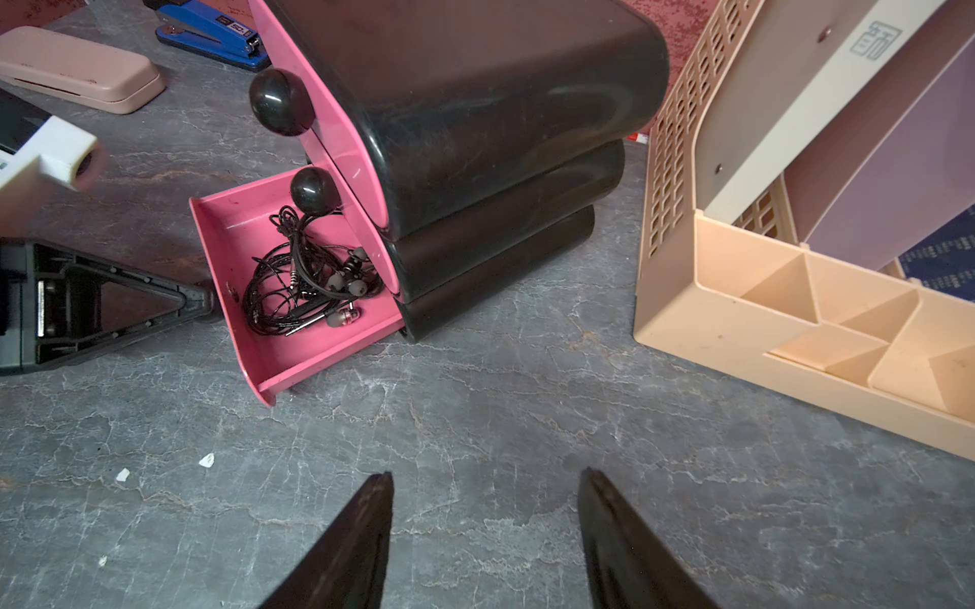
Query: Compute the lateral displacement of the black earphones at pixel x=306, y=284 from the center of the fingertips. (in cm)
Result: Left: 14.0 cm
Query: how much further does the gripper need to advance to be level with the black earphones at pixel x=306, y=284
(in cm)
Result: 18.3 cm
